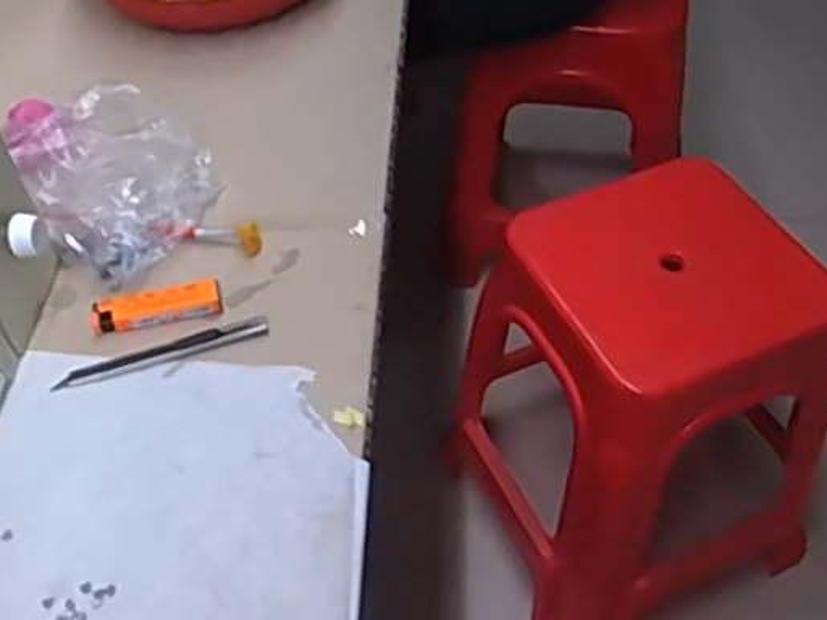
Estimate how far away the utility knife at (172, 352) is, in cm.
58.2
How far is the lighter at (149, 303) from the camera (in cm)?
59.7
